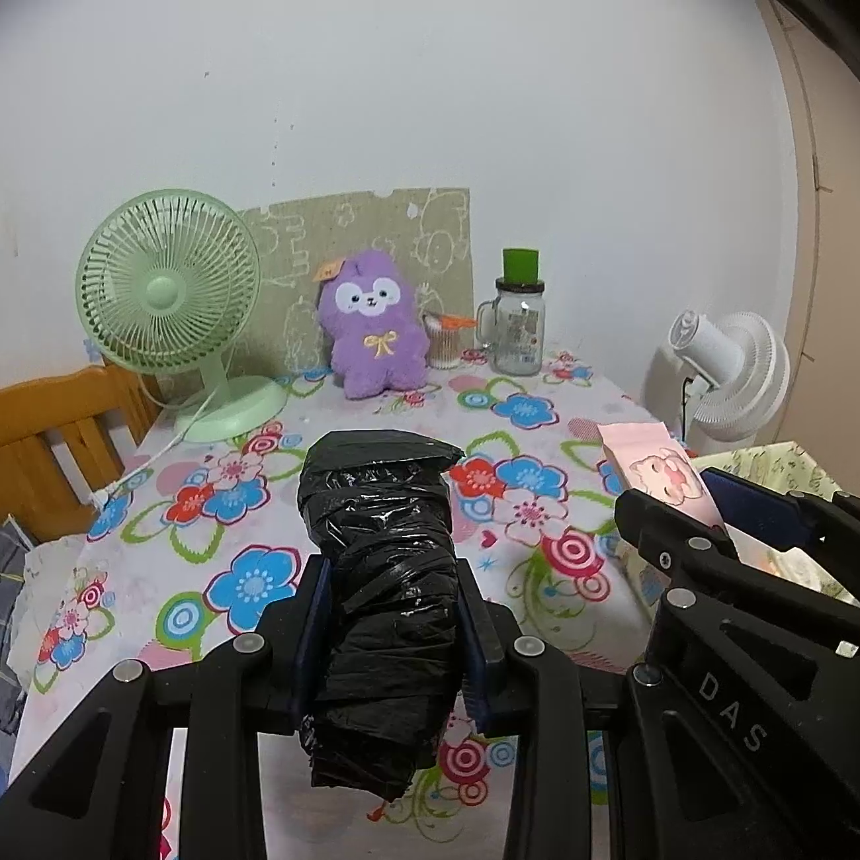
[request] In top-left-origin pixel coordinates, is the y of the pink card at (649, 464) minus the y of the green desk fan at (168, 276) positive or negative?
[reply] Positive.
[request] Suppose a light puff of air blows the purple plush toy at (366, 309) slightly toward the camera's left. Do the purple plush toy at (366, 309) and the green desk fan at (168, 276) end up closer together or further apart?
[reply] Closer together.
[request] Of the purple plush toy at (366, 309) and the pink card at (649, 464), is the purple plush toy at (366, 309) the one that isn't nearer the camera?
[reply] Yes.
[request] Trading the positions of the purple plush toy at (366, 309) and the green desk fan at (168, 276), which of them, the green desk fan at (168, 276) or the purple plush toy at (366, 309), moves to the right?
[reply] The green desk fan.
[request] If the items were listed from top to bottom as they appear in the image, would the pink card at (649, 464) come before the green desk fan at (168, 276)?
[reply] No.
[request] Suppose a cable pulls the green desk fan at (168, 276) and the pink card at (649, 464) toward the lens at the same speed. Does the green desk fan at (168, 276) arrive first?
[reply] No.
